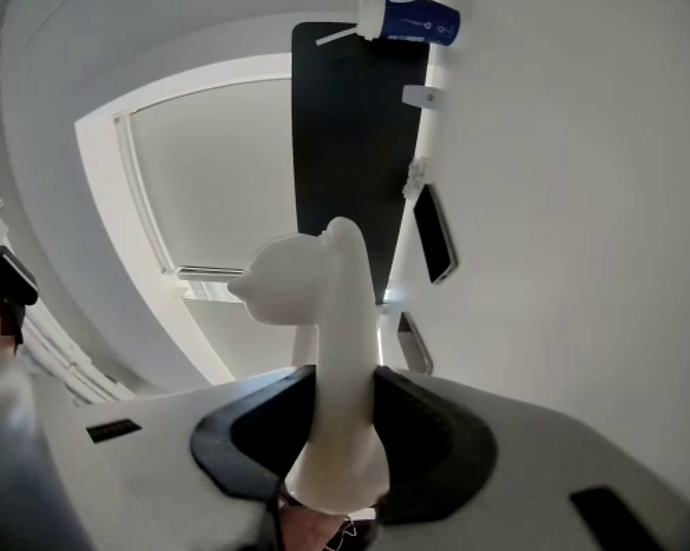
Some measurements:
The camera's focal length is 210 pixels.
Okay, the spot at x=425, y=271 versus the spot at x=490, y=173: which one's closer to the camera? spot at x=490, y=173
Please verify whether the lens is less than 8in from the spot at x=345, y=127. no
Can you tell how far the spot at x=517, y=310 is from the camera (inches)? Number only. 6.3
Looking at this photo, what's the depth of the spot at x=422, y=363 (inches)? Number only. 13.4
